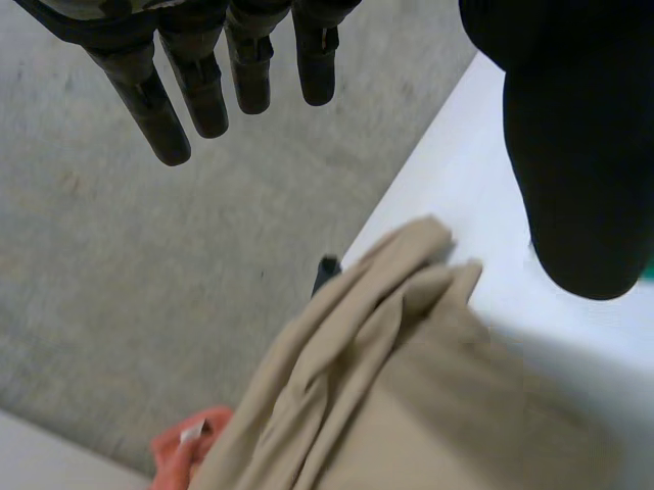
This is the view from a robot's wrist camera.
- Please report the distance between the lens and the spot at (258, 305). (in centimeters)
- Roughly 66 centimeters from the viewpoint.
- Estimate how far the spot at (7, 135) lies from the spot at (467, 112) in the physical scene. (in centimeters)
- approx 66 centimeters
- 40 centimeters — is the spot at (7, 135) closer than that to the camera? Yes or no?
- No
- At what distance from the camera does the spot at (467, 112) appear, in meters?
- 0.60 meters or so.
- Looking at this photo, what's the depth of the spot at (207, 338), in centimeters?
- The camera is 64 centimeters from the spot at (207, 338).
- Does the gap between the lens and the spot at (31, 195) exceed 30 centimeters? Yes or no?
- Yes
